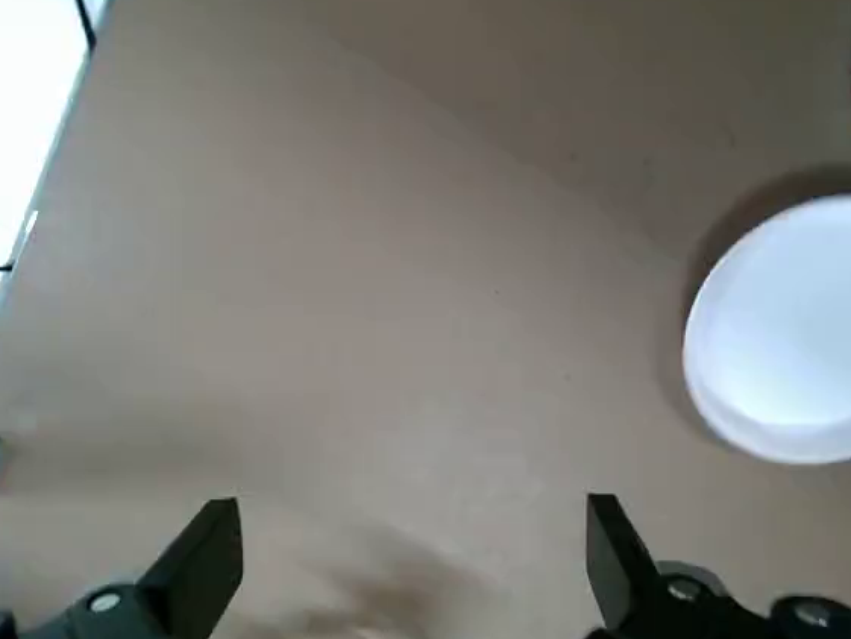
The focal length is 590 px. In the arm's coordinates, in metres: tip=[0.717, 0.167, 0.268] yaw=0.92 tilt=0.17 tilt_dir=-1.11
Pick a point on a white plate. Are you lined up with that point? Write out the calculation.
White plate: at (812, 336)
Spot straight below the gripper: (468, 274)
Offset right in the image ≈ 0.235 m
Offset up in the image ≈ -0.041 m
Image right, in the arm's axes = (cos(yaw), sin(yaw)) = (cos(0.92), sin(0.92)) = (0.606, 0.796)
Image up, in the arm's axes = (-sin(yaw), cos(yaw)) = (-0.796, 0.606)
Move = offset right × image right + offset up × image up = 0.235 × (0.606, 0.796) + (-0.041) × (-0.796, 0.606) = (0.175, 0.162) m
Target = tip + move = (0.717, 0.167) + (0.175, 0.162) = (0.892, 0.329) m
Distance to move = √(0.175² + 0.162²) = 0.238 m
Lined up (within 0.02 m)? 0.238 ≥ 0.02, so no
